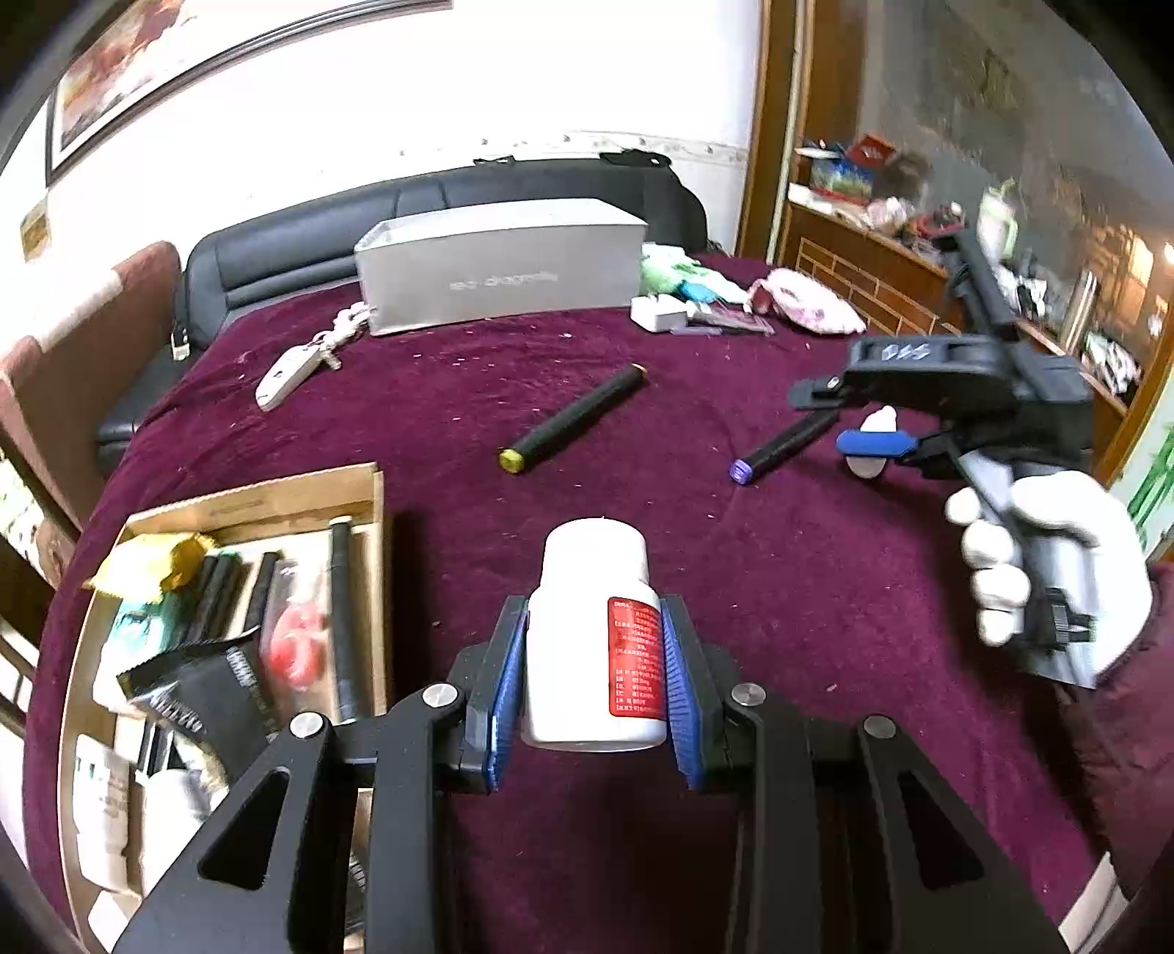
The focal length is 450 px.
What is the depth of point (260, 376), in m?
0.348
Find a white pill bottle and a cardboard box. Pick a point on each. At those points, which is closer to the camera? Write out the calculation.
White pill bottle: at (593, 634), depth: about 9.4 cm
Cardboard box: at (287, 514), depth: about 21.0 cm
Compare the depths: 9.4 < 21.0
Closer: white pill bottle
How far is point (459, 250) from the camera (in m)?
0.359
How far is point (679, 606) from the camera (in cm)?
10.6
